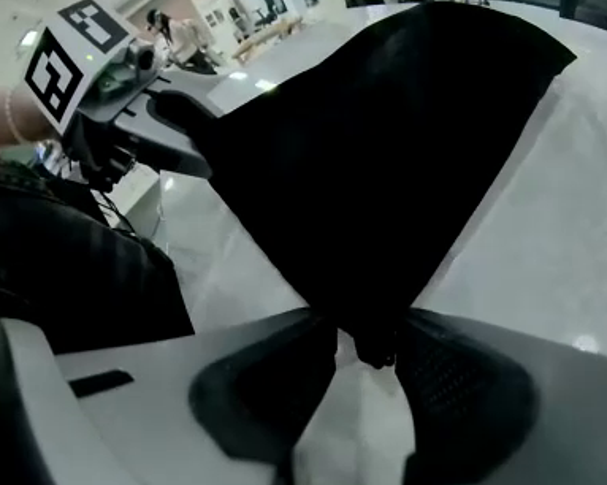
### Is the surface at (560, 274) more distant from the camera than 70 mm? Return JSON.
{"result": true}

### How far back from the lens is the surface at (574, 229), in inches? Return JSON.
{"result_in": 4}

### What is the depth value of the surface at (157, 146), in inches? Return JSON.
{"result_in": 7}

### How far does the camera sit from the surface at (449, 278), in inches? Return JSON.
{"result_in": 5}

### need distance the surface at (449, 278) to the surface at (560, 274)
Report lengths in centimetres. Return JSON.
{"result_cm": 7}

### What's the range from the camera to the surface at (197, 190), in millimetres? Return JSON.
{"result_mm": 306}

